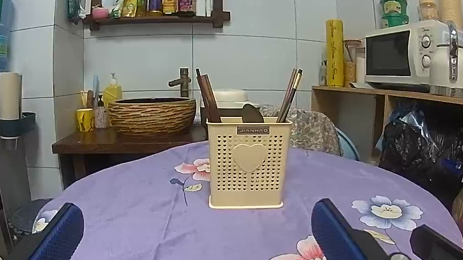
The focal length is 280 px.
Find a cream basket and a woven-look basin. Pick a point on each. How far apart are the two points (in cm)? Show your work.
Cream basket: pixel (247, 153), depth ~ 45.7 cm
Woven-look basin: pixel (132, 115), depth ~ 106.2 cm
Difference in the image plane ~ 34.1 cm
Depth difference = 106.2 - 45.7 = 60.5 cm
Distance = sqrt(difference in the image plane**2 + depth difference**2) = sqrt(34.1**2 + 60.5**2) = 69.4 cm
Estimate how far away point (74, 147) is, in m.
1.011
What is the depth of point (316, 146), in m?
1.089
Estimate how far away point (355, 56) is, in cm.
126.6
